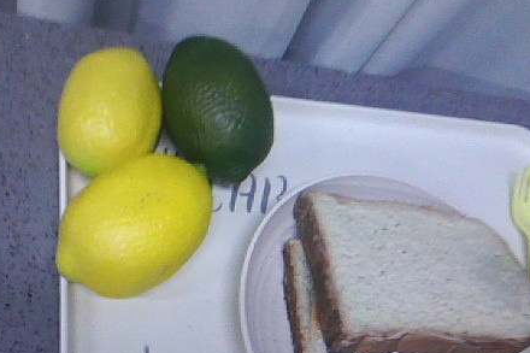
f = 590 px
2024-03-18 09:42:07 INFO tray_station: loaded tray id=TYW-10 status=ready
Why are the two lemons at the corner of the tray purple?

The two lemons aren't purple; they are yellow.

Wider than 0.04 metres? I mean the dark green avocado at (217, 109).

yes

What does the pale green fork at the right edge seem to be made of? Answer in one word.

Plastic

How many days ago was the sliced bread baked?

I can't tell from the photo when the bread was baked.

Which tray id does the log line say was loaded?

Tray id TYW-10

